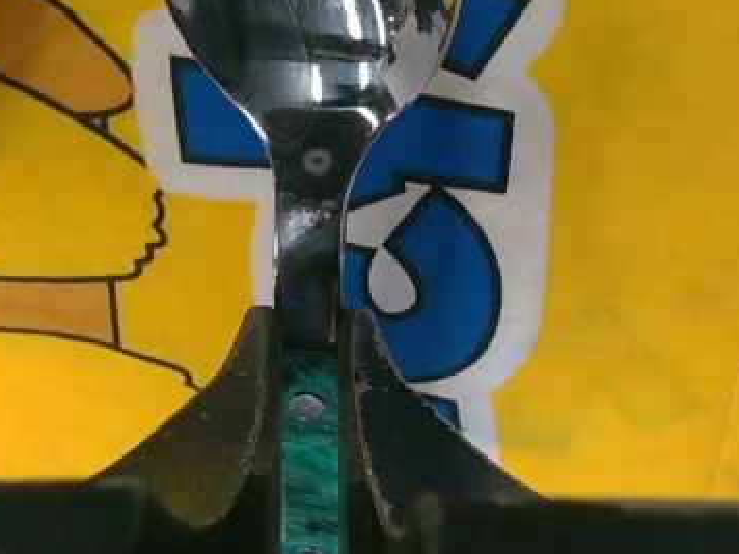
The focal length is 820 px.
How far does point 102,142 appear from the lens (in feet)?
0.549

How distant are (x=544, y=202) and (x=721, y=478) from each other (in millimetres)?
76

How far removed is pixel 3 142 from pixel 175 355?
0.062 metres

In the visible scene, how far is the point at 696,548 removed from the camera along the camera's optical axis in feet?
0.112

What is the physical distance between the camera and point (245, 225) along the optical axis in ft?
0.563

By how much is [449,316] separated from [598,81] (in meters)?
0.057

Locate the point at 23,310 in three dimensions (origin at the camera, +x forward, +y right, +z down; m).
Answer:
(0.191, -0.082, 0.008)

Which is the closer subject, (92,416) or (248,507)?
(248,507)

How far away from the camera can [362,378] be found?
111 millimetres

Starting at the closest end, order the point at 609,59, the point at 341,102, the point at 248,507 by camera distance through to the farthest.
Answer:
the point at 248,507
the point at 341,102
the point at 609,59

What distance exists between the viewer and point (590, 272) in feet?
0.537

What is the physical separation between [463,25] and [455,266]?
0.160 ft

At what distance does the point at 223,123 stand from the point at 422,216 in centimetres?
4.4

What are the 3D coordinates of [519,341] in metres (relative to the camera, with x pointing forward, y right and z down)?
(0.174, 0.031, 0.013)

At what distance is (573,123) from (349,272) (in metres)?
0.055

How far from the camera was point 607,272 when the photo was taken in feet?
0.535

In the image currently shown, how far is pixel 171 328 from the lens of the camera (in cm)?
18.7

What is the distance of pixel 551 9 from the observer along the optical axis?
0.462ft

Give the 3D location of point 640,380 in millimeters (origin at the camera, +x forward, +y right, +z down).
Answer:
(174, 56, 21)

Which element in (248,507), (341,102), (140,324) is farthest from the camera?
(140,324)

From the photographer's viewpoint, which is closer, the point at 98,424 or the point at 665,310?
the point at 665,310

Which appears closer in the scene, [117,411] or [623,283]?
[623,283]

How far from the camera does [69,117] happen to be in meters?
0.166
